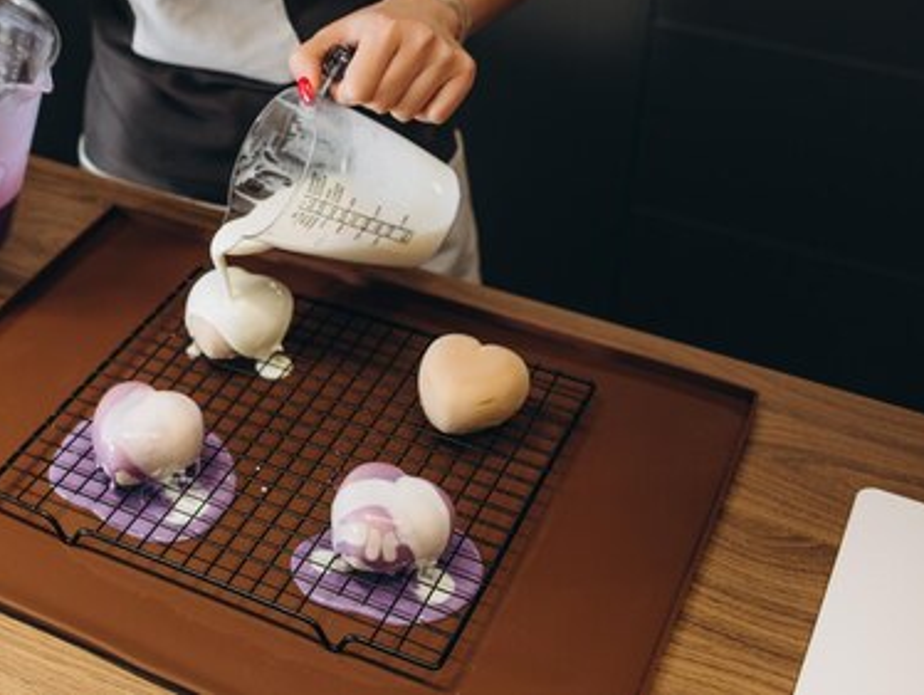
The white measuring jug located at (334, 189) length, in centimeters? Use a full sentence.
The longest side of the white measuring jug located at (334, 189) is approximately 13 centimeters.
camera to the white measuring jug located at (334, 189) distance pls
Answer in centimeters. Use a full sentence.
In this image, the depth of the white measuring jug located at (334, 189) is roughly 145 centimeters.
